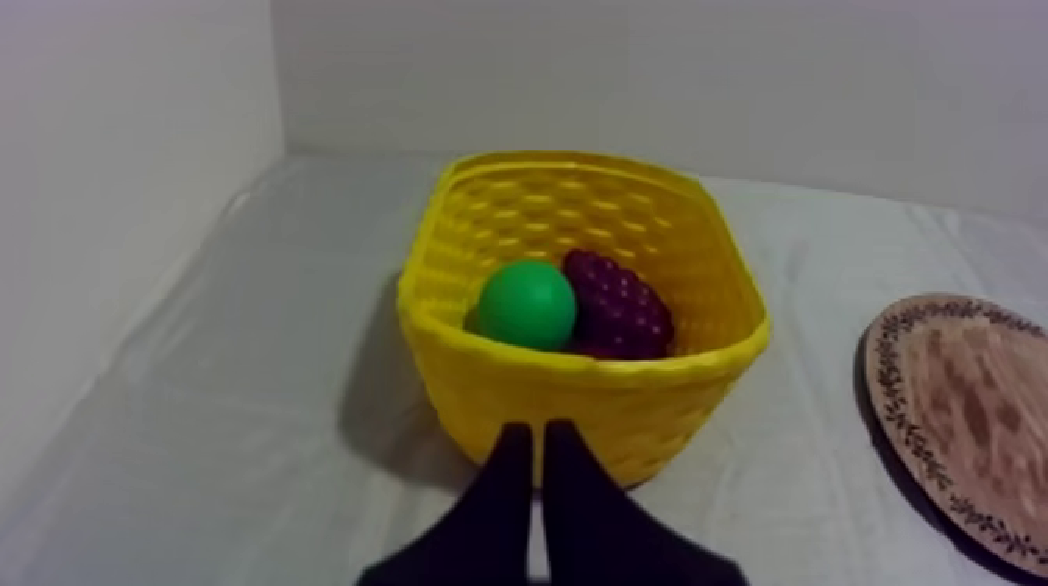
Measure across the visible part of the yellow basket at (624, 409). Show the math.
True span ≈ 18.0 cm
Edge pixels: (397, 287), (768, 343)
Span in pixels = √((768 - 397)² + (343 - 287)²) = 375 px
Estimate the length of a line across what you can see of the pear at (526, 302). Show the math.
True span ≈ 5.9 cm
Edge pixels: (481, 293), (576, 312)
Span in pixels = √((576 - 481)² + (312 - 293)²) = 97 px
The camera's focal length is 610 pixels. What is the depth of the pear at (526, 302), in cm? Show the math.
Depth = focal length × true span / span in pixels = 610 × 5.9 / 97 = 37.1 cm
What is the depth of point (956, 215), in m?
0.594
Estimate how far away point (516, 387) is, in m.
0.254
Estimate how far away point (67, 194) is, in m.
0.333
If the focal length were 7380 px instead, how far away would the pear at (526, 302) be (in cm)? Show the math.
Depth = focal length × true span / span in pixels = 7380 × 5.9 / 97 = 448.9 cm
